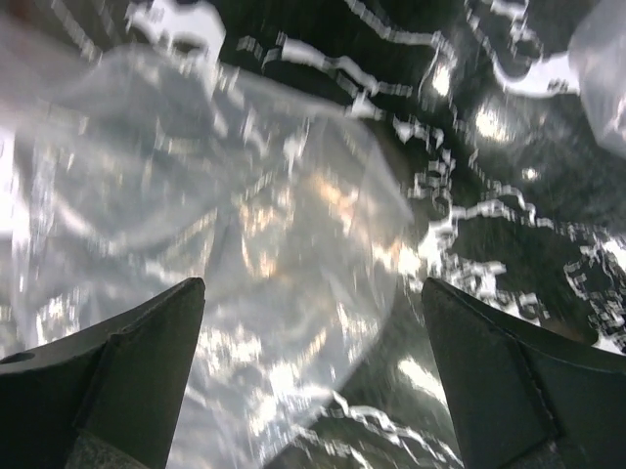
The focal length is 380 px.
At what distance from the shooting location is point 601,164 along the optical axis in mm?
150

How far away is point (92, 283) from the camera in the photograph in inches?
9.36

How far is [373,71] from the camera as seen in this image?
0.480ft

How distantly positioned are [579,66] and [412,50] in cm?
5.9

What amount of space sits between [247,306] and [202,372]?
79 mm

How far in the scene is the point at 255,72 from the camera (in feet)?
0.505

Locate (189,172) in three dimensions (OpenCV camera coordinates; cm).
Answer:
(-6.1, -3.2, 18.4)

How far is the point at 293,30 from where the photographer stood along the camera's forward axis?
5.65 inches

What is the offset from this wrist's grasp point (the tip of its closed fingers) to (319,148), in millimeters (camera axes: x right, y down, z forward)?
(3, -59, 17)

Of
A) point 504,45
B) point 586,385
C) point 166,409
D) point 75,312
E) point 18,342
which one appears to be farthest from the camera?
point 18,342

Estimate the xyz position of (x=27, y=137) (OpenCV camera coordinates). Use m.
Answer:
(-0.144, -0.051, 0.189)

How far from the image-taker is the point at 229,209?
0.627 feet

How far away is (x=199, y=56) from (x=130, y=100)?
4.0cm

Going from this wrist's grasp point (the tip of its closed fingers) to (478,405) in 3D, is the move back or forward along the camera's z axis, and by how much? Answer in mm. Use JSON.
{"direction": "back", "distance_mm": 48}

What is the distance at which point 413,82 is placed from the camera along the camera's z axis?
0.479 feet

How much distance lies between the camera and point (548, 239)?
171 millimetres

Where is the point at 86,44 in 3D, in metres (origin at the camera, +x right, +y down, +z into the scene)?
(-0.097, -0.082, 0.159)

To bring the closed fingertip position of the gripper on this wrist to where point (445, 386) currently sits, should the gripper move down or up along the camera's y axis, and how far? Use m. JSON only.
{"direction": "down", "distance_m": 0.030}

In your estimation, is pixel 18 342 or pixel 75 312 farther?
pixel 18 342

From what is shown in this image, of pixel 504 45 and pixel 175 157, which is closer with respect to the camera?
pixel 504 45

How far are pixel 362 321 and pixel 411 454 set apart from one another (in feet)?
0.440

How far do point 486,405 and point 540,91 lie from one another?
0.113 meters

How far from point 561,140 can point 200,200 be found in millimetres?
161

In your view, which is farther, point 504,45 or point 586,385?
point 504,45

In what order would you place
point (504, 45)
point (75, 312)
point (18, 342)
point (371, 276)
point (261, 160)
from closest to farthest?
point (504, 45)
point (261, 160)
point (371, 276)
point (75, 312)
point (18, 342)

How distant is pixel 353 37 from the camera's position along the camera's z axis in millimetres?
141

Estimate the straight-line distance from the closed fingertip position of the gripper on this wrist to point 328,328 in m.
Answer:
0.082
